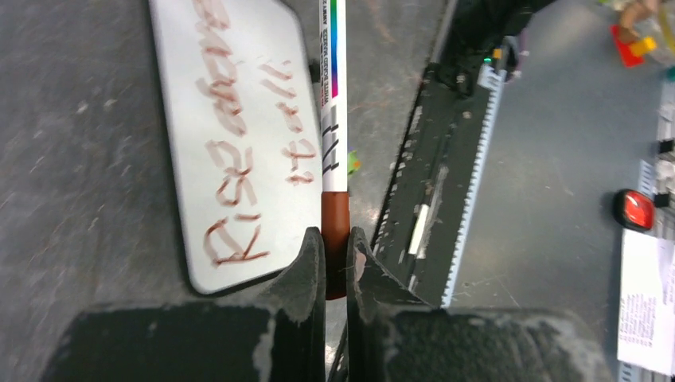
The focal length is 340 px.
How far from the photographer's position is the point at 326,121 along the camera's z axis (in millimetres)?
133

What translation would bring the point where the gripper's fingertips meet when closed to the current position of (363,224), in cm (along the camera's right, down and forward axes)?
(2.8, 2.2, 28.7)

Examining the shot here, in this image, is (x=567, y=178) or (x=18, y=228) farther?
(x=567, y=178)

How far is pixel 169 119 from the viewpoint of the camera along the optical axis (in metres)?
0.23

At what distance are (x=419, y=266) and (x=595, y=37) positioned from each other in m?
0.59

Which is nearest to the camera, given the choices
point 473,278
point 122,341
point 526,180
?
point 122,341

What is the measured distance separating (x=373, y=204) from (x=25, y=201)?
363 mm

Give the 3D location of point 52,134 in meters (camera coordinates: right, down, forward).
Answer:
(-0.289, -0.058, 0.340)

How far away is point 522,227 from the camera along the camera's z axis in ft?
1.71

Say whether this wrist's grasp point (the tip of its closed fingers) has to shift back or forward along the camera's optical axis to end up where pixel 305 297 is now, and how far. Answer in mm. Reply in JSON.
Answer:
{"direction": "back", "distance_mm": 71}

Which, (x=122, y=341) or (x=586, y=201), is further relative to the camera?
(x=586, y=201)

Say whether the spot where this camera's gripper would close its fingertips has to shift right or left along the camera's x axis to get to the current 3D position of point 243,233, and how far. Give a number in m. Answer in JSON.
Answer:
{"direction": "left", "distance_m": 0.075}

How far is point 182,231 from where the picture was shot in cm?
21.9

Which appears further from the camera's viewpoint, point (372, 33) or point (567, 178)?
point (567, 178)

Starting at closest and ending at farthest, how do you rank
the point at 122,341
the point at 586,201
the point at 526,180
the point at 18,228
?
the point at 122,341 < the point at 18,228 < the point at 526,180 < the point at 586,201

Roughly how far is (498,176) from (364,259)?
1.562 feet

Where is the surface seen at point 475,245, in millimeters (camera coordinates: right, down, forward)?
(188, 75, 486)

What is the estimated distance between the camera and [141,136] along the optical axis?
1.200ft

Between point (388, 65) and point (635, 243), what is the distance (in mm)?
518

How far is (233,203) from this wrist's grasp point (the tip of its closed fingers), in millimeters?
140

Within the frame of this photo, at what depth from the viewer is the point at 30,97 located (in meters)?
0.34

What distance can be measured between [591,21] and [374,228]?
2.015ft

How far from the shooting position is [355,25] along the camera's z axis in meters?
0.48

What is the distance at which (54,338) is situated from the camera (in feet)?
1.04

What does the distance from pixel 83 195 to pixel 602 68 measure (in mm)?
849

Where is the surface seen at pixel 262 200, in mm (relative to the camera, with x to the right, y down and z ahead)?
(-68, 7, 292)

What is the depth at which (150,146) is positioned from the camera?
1.205 feet
